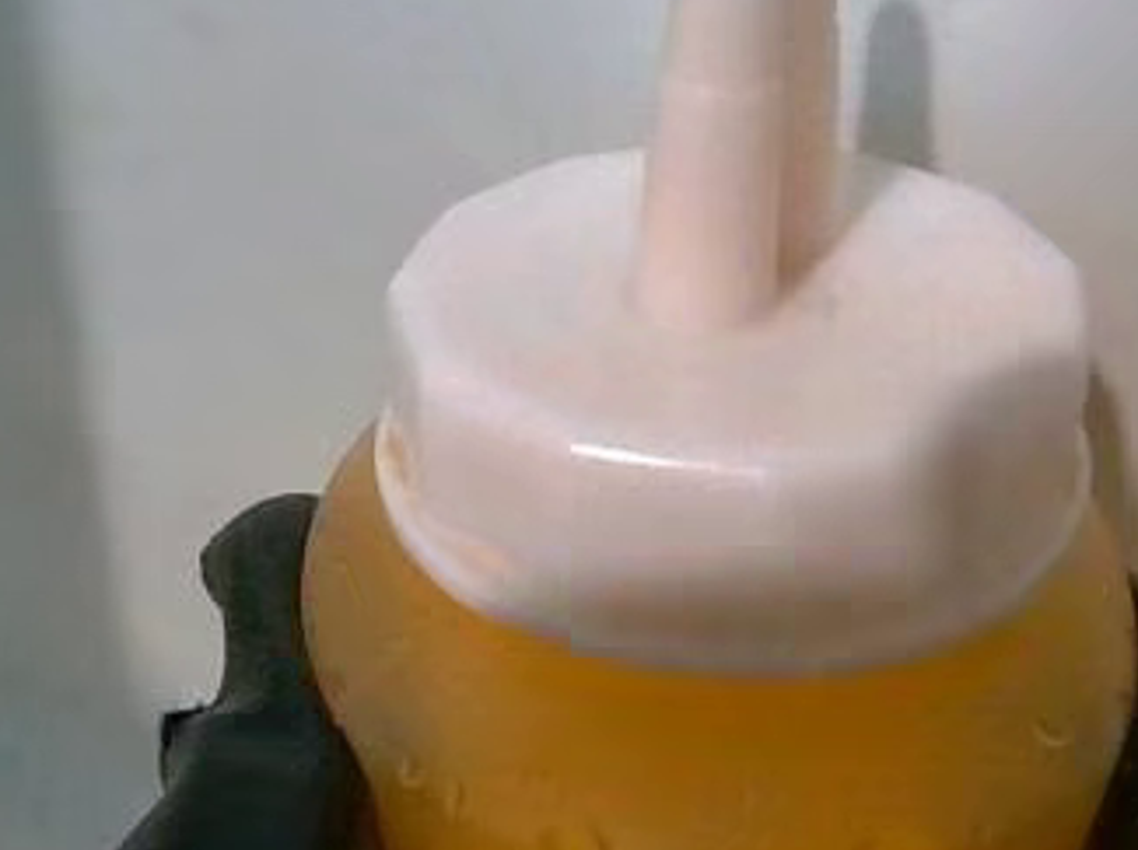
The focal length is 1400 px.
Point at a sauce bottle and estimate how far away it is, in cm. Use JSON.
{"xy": [723, 599], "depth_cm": 6.0}
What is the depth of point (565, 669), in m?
0.06
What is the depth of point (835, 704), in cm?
6.2
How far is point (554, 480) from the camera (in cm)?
6.0
